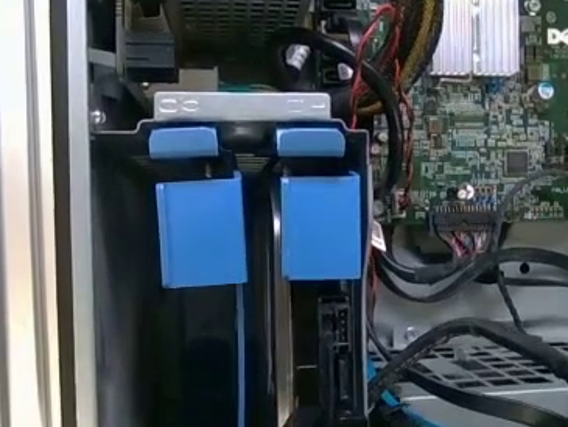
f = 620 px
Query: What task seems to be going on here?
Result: Someone or a robot seems to be working on the drive bay of an opened computer.
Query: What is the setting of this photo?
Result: It is the inside of an open computer case.
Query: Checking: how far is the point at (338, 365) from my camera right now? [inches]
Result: 6.2 inches
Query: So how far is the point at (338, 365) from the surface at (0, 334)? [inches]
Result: 8.2 inches
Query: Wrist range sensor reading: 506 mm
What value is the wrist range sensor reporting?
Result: The wrist range sensor reports 506 mm.
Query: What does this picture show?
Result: It shows the inside of an open computer case, with blue plastic tabs in a black drive bay on the left and a green circuit board and cables on the right.
